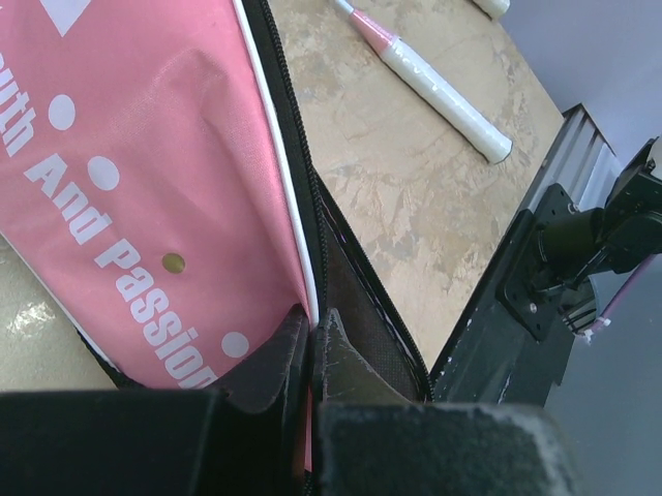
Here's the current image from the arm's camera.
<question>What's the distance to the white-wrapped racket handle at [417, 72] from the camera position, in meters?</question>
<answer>About 0.383 meters.</answer>
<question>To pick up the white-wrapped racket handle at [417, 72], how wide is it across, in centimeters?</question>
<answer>Best guess: 2.6 centimeters.</answer>
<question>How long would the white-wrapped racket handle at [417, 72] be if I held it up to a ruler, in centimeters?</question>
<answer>16.4 centimeters or so.</answer>
